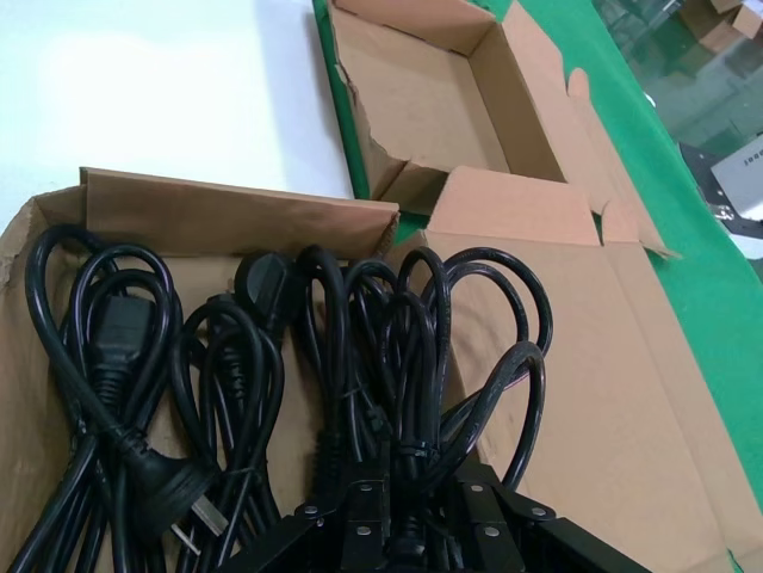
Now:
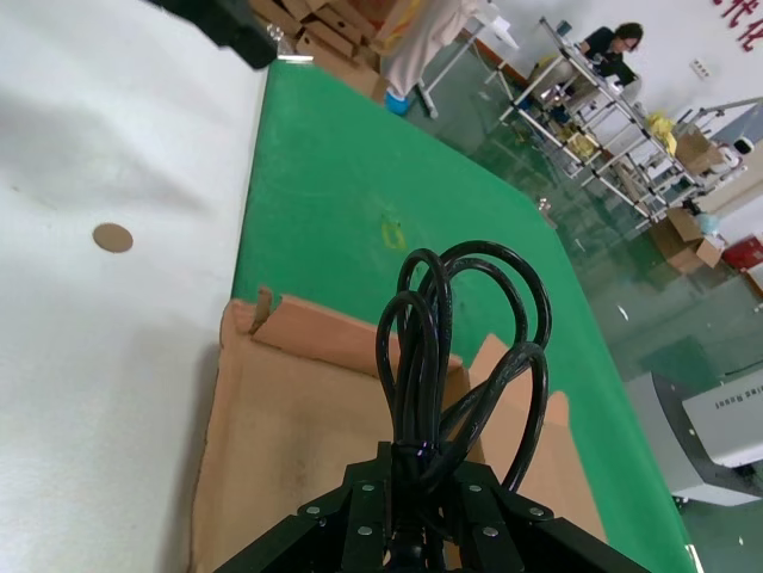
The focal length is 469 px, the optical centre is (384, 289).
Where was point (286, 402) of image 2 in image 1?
[371, 50]
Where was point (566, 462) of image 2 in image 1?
[590, 121]
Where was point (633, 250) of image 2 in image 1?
[661, 35]
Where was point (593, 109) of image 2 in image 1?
out of view
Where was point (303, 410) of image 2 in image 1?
[384, 55]
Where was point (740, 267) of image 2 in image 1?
out of view
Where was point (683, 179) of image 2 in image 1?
out of view
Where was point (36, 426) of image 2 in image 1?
[223, 46]
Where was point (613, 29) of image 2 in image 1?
out of view
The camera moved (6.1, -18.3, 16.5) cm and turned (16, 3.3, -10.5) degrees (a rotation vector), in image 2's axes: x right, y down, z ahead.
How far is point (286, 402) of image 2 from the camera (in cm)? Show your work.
In image 1: (371, 50)
Lens distortion: small
Corrected for the turn = (371, 50) rotated by (-16, -3.3, 10.5) degrees = (375, 196)
Shift in y = 196 - 402 = -206 px
Pixels from centre = 196 - 289 = -93 px
Depth = (focal length * move down - pixels from centre * move ahead) / shift = (469 * (-18.3) - (-93) * 16.5) / (-206) = (-8582.7 - (-1534.5)) / (-206) = -7048.2 / (-206) = 34.2 cm
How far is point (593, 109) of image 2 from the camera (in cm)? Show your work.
In image 1: out of view, so can't triangulate
Depth by eye: about 428.8 cm
